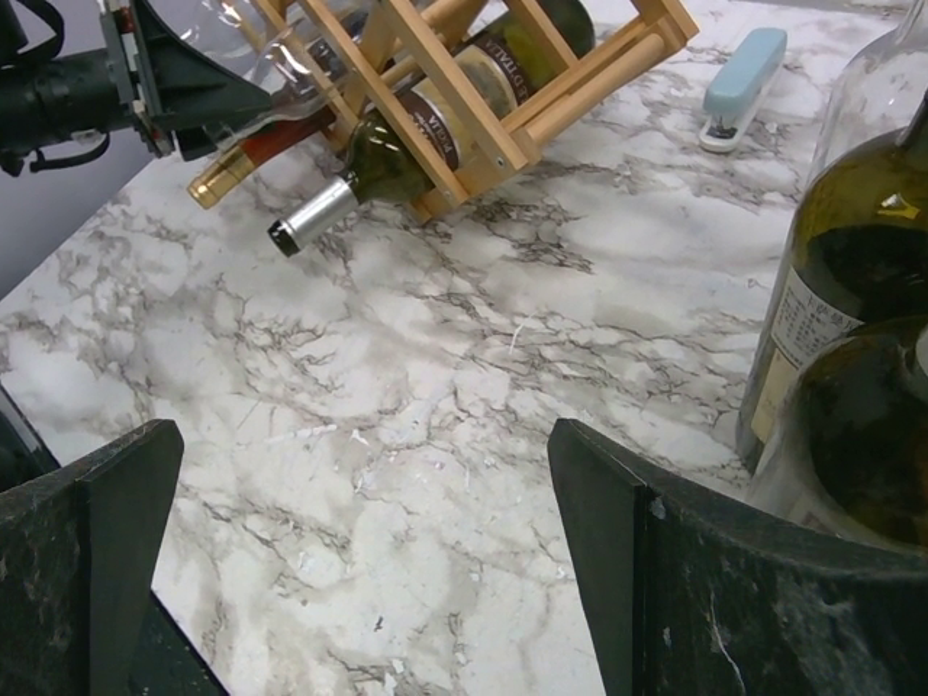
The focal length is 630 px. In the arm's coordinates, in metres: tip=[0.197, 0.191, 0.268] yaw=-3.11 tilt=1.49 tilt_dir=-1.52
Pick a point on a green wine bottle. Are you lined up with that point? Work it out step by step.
Green wine bottle: pixel (502, 61)
Where the gripper would land if lowered vertically: (529, 639)
Gap right in the image ≈ 0.047 m (measured parallel to the ground, though from here the point appears left of the landing spot)
Gap up in the image ≈ 0.368 m
Image right, in the arm's axes = (cos(yaw), sin(yaw)) = (cos(-3.11), sin(-3.11)) = (-1.000, -0.032)
Image up, in the arm's axes = (-sin(yaw), cos(yaw)) = (0.032, -1.000)
Move = gap right × image right + gap up × image up = 0.047 × (-1.000, -0.032) + 0.368 × (0.032, -1.000) = (-0.035, -0.370) m
Goal = tip + move = (0.197, 0.191) + (-0.035, -0.370) = (0.162, -0.179) m
Distance to move = √((-0.035)² + (-0.370)²) = 0.372 m
Lined up (within 0.02 m)? 0.372 ≥ 0.02, so no
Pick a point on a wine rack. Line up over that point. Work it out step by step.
Wine rack: pixel (409, 35)
Where the gripper would land if lowered vertically: (529, 639)
Gap right in the image ≈ 0.005 m (measured parallel to the ground, though from here the point appears left of the landing spot)
Gap up in the image ≈ 0.244 m
Image right, in the arm's axes = (cos(yaw), sin(yaw)) = (cos(-3.11), sin(-3.11)) = (-1.000, -0.032)
Image up, in the arm's axes = (-sin(yaw), cos(yaw)) = (0.032, -1.000)
Move = gap right × image right + gap up × image up = 0.005 × (-1.000, -0.032) + 0.244 × (0.032, -1.000) = (0.003, -0.244) m
Goal = tip + move = (0.197, 0.191) + (0.003, -0.244) = (0.200, -0.053) m
Distance to move = √(0.003² + (-0.244)²) = 0.244 m
Lined up to begin with (within 0.02 m)? 0.244 ≥ 0.02, so no
